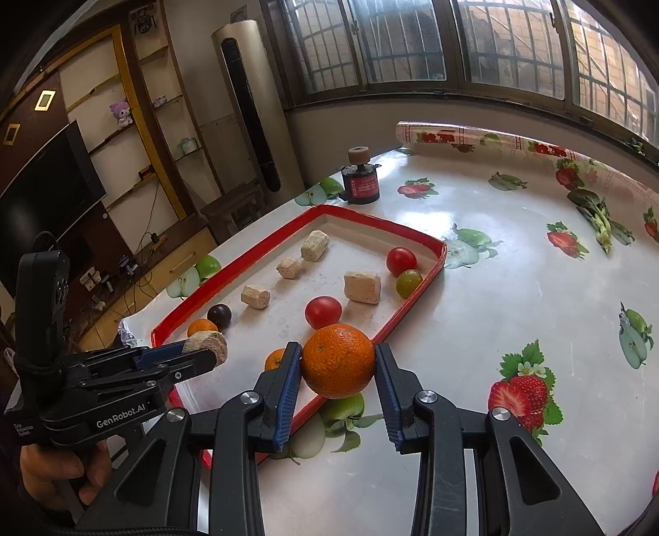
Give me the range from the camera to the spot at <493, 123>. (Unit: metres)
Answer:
0.888 metres
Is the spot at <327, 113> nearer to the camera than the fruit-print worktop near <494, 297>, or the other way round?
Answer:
the fruit-print worktop near <494, 297>
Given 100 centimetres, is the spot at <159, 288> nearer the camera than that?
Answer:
no
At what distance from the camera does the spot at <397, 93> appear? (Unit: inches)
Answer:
44.9 inches
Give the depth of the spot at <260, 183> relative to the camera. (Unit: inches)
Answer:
77.2 inches
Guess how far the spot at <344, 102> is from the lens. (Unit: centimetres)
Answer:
140.5 centimetres
